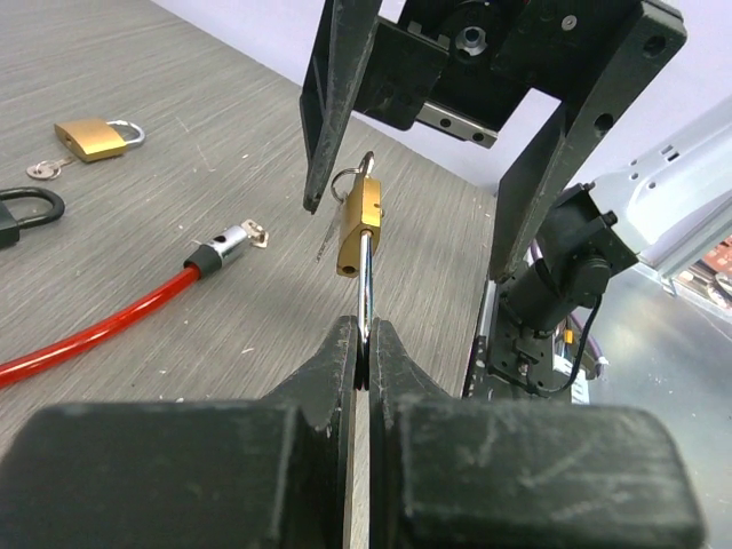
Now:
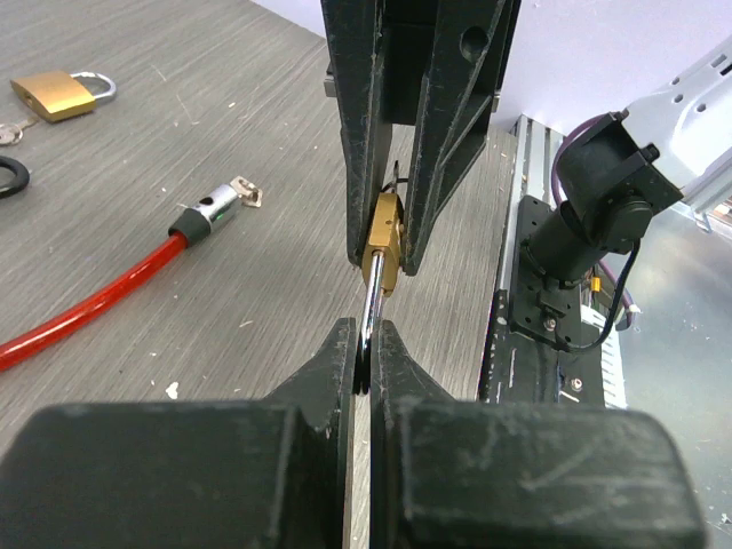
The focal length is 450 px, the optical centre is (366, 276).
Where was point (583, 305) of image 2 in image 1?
[556, 355]
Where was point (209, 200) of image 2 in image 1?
[222, 238]
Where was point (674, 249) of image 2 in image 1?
[642, 310]
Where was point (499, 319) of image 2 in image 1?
[478, 362]
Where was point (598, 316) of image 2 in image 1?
[569, 365]
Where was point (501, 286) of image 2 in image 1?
[481, 332]
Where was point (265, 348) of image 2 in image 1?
[264, 373]
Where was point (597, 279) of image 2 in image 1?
[570, 332]
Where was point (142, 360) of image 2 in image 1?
[152, 377]
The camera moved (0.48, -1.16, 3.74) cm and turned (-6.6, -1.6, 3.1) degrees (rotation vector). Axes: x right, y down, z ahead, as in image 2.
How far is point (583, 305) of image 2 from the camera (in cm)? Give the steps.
Match in image 1: (556, 355)
Lens distortion: small
With the camera's turn undone = (556, 355) rotated by (6.6, 1.6, -3.1) degrees = (571, 292)
Parallax in y = 292 − 305 = -13 px
Pixels from centre = 292 − 276 = 16 px
Depth = (focal length × move down − pixels from centre × move ahead) / parallax = (450 × (-1.16) − 16 × 3.74) / (-13) = (-522 − 59.84) / (-13) = -581.84 / (-13) = 44.8 cm
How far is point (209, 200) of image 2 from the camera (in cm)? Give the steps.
Match in image 1: (222, 238)
Lens distortion: small
With the camera's turn undone = (222, 238) rotated by (6.6, 1.6, -3.1) degrees = (230, 193)
Parallax in x = 230 − 209 = 21 px
Pixels from centre = 230 − 366 = -136 px
Depth = (focal length × move right − pixels from centre × move ahead) / parallax = (450 × 0.48 − (-136) × 3.74) / 21 = (216 − (-508.64)) / 21 = 724.64 / 21 = 34.5 cm
